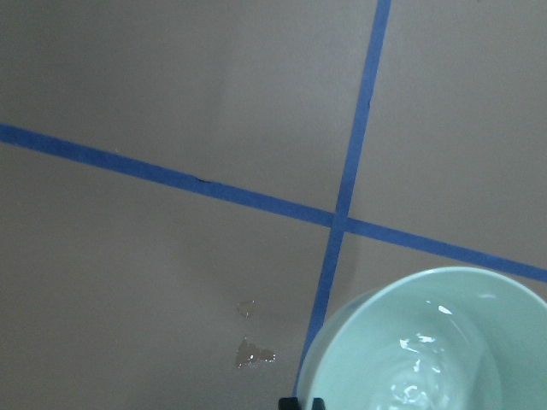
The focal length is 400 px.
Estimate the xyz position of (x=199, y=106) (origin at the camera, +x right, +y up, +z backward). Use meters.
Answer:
(-0.046, 0.063, -0.248)

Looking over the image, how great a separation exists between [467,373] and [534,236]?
14.7 cm

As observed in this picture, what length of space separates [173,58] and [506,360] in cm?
25.3

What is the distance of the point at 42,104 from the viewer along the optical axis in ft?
0.751

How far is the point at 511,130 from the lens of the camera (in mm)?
299

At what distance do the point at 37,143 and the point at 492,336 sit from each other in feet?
0.892

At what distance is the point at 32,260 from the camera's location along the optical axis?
228mm

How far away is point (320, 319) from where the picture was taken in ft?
0.867

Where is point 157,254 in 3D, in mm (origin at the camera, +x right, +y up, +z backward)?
(-71, -30, -243)

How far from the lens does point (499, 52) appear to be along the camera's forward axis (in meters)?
0.296

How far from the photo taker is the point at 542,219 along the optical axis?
306 millimetres

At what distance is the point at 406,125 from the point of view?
279 mm

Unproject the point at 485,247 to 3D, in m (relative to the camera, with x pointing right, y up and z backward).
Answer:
(0.158, -0.030, -0.294)

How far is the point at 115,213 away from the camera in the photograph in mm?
238

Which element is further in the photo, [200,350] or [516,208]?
[516,208]

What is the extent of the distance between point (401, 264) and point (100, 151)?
21.1 cm

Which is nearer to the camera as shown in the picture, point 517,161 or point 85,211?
point 85,211

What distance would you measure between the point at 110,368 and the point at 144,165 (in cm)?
12.4

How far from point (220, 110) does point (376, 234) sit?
0.134 m

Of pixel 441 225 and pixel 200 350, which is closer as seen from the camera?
pixel 200 350

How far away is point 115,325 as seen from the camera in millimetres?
238
